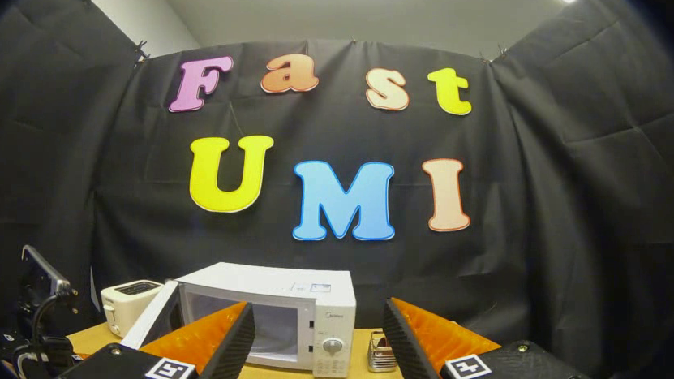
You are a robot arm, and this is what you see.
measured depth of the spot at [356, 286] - 801 mm
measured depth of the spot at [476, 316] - 755 mm
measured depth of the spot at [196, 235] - 808 mm
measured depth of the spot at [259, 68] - 988 mm
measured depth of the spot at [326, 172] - 891 mm
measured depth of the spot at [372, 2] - 1739 mm
